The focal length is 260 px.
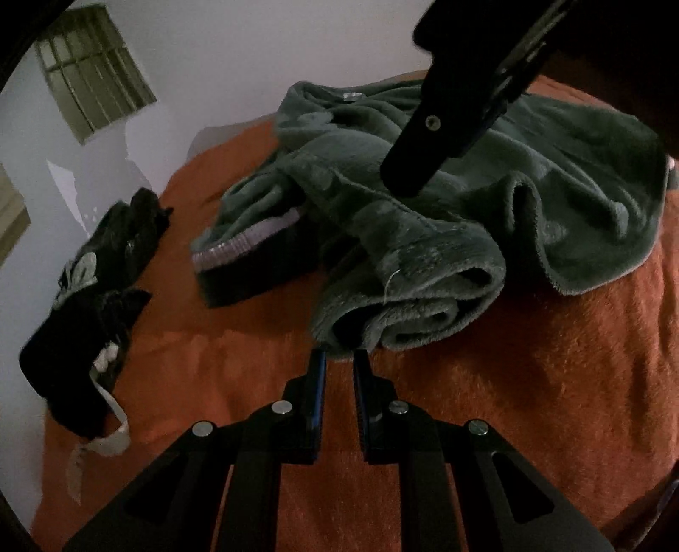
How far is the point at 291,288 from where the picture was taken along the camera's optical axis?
0.709 feet

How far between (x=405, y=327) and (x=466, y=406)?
0.054 meters

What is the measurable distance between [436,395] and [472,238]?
0.264 feet

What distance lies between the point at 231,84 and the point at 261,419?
127.5cm

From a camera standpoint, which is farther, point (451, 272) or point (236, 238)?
point (236, 238)

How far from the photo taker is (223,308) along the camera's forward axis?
0.237 m

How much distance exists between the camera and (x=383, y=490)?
10.0cm

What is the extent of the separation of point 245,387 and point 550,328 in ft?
0.665

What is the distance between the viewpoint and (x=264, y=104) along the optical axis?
0.931 m

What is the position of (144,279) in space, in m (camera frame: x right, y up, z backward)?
(-0.349, 0.010, -0.376)

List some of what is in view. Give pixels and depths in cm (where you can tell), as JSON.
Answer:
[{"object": "barred window", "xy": [93, 72]}, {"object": "green fleece garment", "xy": [425, 221], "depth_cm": 11.8}, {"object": "orange blanket", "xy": [531, 404], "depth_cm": 9.5}, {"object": "black garment", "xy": [93, 276]}]

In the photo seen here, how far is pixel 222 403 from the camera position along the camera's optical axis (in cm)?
16.9

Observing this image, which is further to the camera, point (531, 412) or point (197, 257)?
point (197, 257)

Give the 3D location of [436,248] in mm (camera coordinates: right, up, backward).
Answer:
(42, 15, -105)

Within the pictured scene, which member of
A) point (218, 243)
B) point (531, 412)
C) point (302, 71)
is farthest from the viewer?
point (302, 71)

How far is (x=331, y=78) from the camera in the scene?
0.863 m

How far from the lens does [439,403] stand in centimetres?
11.7

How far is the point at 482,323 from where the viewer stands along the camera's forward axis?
0.435ft
